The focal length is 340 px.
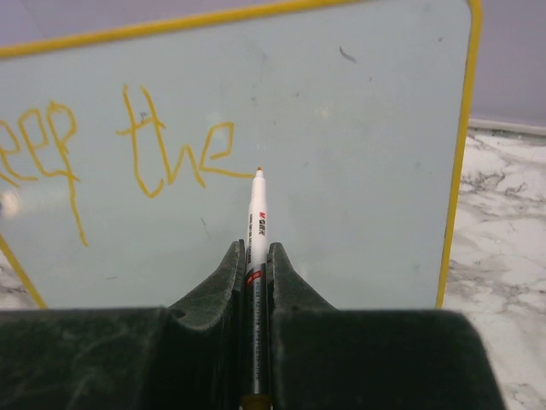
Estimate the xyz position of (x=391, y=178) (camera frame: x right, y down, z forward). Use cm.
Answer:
(8.4, -2.1, 24.2)

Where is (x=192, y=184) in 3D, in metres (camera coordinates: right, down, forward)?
(-0.060, -0.016, 0.240)

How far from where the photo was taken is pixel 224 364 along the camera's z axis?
0.067 m

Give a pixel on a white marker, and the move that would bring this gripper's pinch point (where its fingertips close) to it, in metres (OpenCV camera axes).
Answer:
(257, 218), offset (-0.003, -0.014, 0.012)

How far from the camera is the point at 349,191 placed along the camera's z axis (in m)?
0.246

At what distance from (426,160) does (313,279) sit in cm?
12.9

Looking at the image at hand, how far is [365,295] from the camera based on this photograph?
0.293 m

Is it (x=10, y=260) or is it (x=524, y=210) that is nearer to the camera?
(x=10, y=260)

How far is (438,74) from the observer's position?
21.2cm

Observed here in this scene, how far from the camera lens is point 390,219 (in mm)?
258

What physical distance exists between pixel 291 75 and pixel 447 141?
118mm

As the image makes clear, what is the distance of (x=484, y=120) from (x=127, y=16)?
607 mm

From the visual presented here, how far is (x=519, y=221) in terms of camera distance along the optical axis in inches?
15.44

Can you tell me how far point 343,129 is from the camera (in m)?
0.226

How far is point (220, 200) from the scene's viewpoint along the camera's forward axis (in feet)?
0.809

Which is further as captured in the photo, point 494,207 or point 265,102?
point 494,207

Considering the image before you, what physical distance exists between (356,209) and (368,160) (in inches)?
1.55

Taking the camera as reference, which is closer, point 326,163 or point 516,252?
point 326,163
